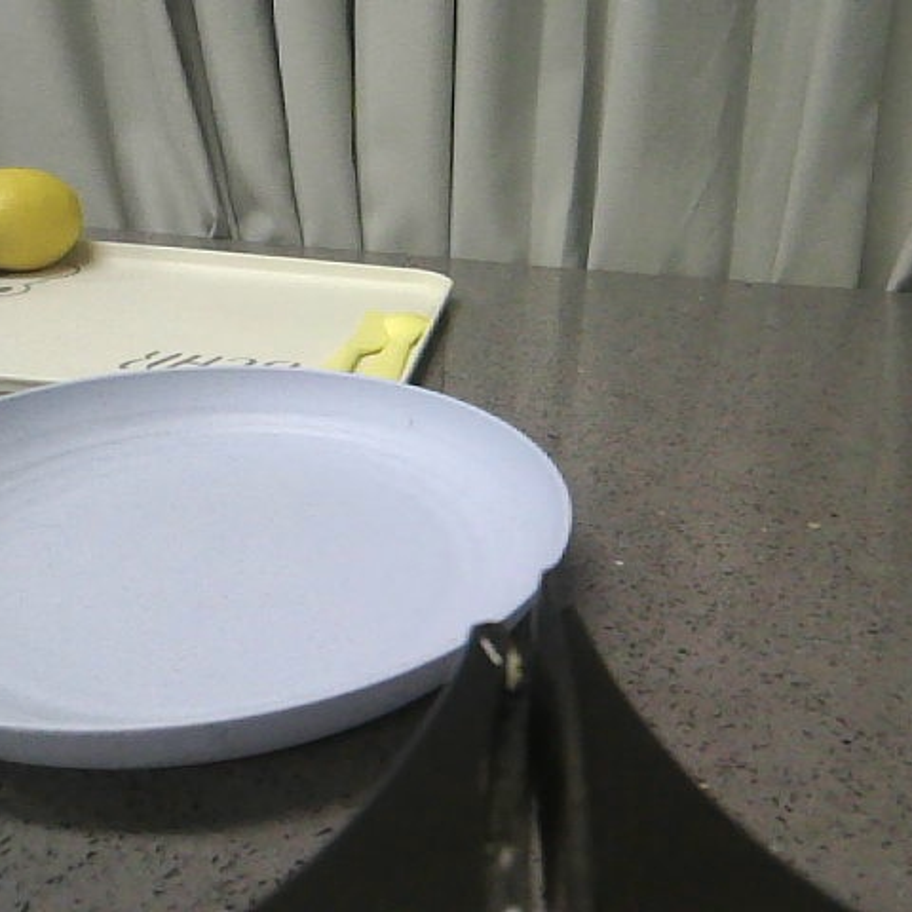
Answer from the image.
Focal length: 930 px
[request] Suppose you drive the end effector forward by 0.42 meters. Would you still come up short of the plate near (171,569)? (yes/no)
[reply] No.
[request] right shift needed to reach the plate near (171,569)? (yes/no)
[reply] No.
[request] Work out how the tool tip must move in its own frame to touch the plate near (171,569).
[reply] 0.114 meters to the left, 0.076 meters down, 0.170 meters forward.
